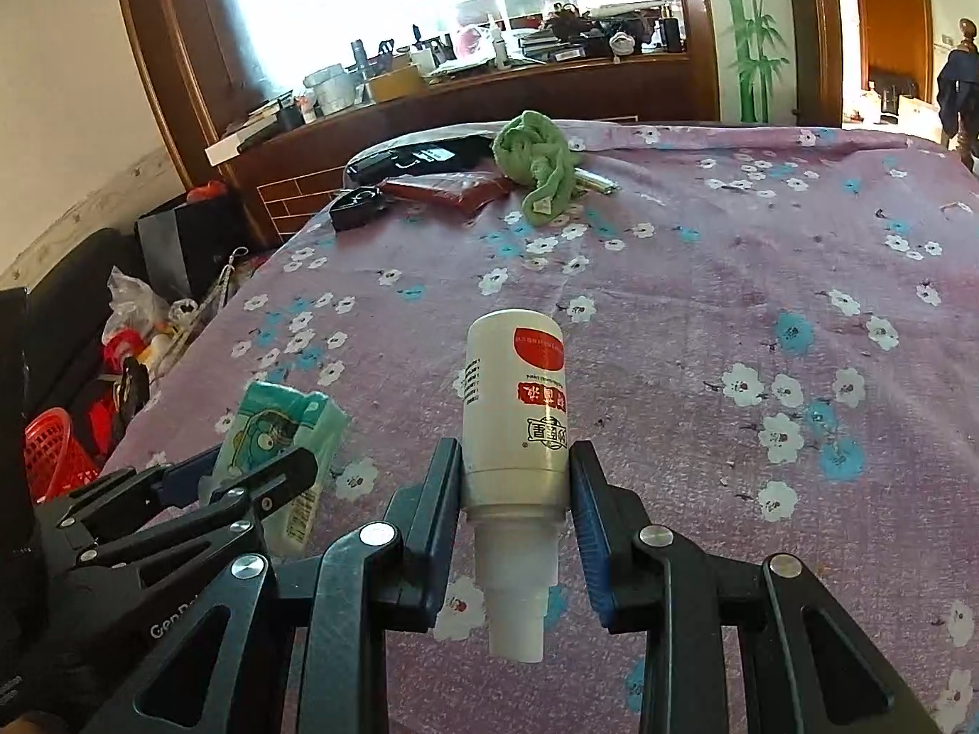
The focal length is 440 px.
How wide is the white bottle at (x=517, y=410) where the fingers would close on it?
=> ~26 mm
